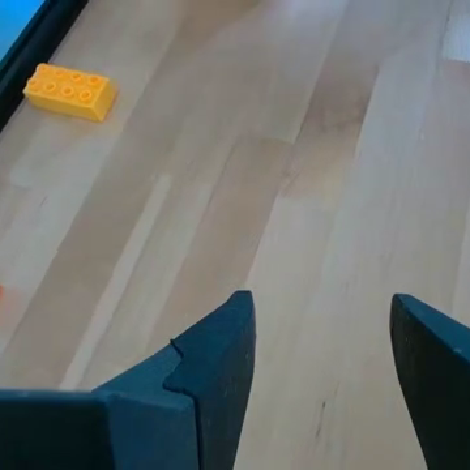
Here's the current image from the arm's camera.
lateral and vertical gripper move to the yellow block	Left by 19 centimetres, up by 5 centimetres
